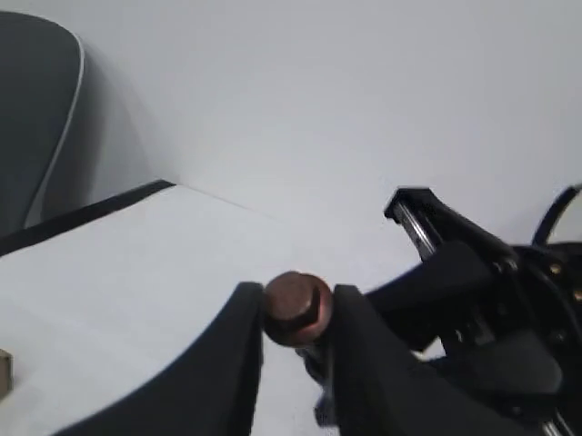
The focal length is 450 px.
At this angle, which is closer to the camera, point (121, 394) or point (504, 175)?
point (121, 394)

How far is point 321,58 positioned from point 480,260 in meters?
0.53

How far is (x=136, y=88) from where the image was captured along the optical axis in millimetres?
828

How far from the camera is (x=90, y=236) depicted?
63.8cm

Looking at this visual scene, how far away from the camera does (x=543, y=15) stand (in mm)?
510

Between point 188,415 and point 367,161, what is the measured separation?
2.053 feet

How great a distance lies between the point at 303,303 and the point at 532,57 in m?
0.54

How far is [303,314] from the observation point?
10.6 centimetres

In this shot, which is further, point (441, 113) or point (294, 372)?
point (441, 113)

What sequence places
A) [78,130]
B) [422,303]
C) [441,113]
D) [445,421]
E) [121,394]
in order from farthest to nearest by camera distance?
[78,130] → [441,113] → [121,394] → [422,303] → [445,421]

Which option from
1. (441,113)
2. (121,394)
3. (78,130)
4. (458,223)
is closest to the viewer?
(458,223)

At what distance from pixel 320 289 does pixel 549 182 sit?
55.3 centimetres

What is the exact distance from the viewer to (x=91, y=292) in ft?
1.73

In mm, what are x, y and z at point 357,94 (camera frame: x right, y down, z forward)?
(94, -148, 640)

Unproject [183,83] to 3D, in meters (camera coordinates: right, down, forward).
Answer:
(-0.187, -0.199, 0.775)

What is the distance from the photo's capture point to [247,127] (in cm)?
74.5

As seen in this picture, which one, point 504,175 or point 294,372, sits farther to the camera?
point 504,175

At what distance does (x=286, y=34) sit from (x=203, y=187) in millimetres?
323

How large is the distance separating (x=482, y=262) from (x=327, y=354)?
8.4cm

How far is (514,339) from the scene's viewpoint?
0.15 m

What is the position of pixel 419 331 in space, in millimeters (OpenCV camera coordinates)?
(48, 50, 170)

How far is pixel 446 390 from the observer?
7.2 cm

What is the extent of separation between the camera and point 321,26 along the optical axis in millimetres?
631
